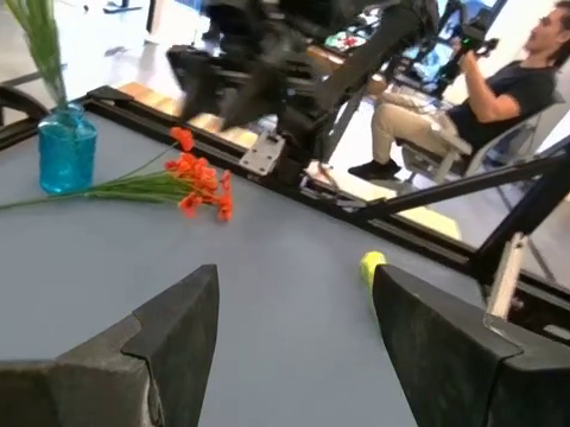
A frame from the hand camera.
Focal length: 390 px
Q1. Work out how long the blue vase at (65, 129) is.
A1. approx. 4.2 in

